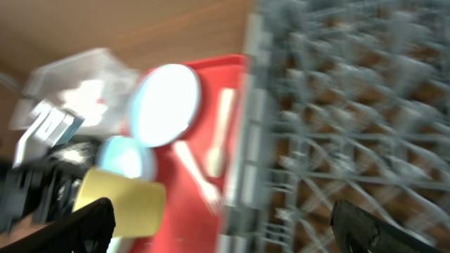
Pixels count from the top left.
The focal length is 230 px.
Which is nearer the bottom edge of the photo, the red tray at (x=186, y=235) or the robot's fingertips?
the red tray at (x=186, y=235)
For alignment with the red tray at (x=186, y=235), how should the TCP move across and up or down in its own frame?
5.9 cm left and 24.0 cm down
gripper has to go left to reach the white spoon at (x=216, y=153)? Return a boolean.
true
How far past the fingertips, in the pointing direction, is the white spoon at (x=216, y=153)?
approximately 25.3 cm
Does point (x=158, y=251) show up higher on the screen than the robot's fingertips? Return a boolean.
false
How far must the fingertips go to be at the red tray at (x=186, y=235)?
approximately 31.0 cm
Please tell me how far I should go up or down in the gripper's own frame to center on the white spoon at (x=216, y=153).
12.7 cm down
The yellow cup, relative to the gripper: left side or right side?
left
